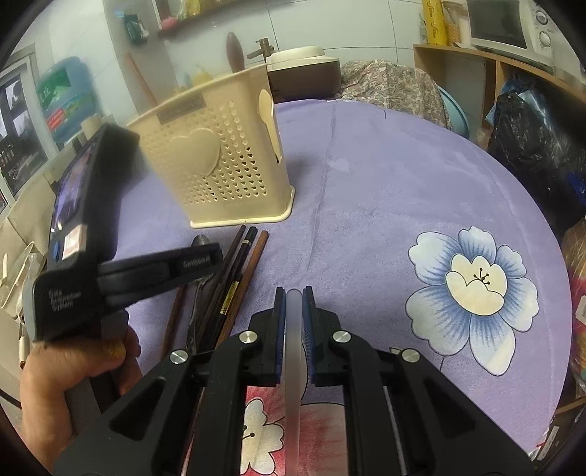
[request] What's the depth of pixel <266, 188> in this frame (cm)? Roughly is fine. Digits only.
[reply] 21
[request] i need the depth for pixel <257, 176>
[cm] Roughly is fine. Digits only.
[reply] 20
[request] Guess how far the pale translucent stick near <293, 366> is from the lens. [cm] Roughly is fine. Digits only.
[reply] 11
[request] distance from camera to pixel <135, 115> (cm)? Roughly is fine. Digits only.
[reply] 70
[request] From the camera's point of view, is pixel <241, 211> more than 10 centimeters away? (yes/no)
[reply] yes
